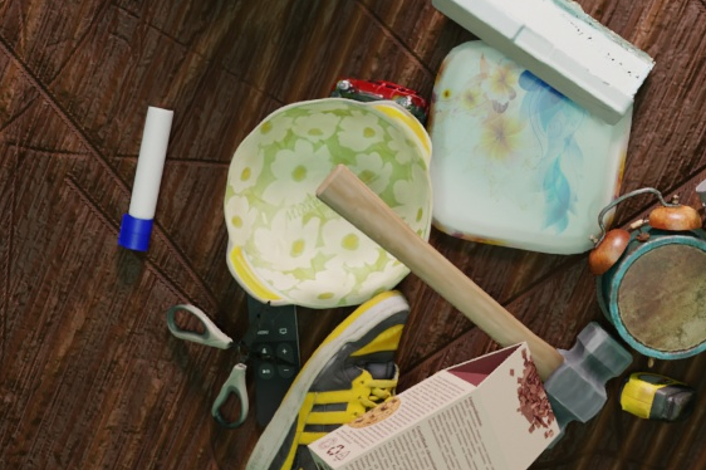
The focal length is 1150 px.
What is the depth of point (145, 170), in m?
1.071
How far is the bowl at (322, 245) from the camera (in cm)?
105.8
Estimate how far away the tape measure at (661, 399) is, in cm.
106.0
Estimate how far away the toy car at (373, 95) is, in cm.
105.5
